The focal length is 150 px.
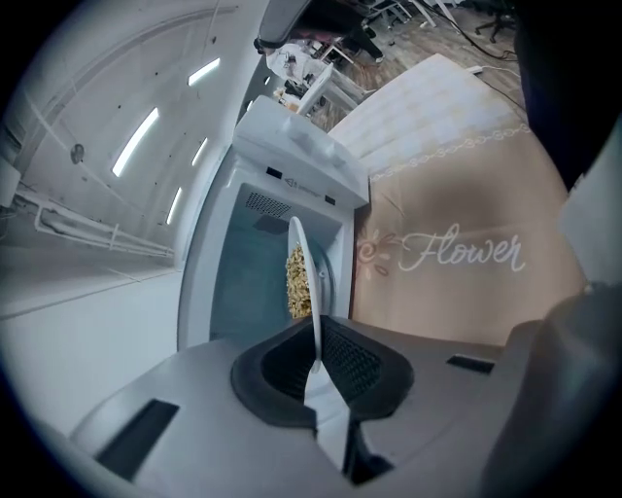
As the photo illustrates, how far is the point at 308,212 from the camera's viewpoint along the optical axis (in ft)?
0.745

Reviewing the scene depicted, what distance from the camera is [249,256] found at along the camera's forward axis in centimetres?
39.0

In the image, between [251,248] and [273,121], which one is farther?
[251,248]

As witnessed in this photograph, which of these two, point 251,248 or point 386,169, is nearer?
point 386,169

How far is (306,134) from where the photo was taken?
166 millimetres

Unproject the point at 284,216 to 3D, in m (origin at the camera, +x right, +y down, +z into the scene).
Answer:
(-0.050, -0.055, 0.251)

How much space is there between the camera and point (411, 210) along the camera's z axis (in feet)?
0.665

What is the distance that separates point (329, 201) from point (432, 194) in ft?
0.538

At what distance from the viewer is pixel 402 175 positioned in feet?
0.731

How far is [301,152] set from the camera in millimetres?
177

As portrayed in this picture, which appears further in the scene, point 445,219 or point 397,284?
point 397,284

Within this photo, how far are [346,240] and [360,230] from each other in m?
0.049

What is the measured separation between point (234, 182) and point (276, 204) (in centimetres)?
7.2

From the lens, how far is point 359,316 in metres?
0.239

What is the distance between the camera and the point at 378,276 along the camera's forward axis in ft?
0.751

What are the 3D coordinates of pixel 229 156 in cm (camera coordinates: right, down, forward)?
(-10.2, -11.2, 14.8)

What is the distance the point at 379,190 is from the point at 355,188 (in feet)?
0.205
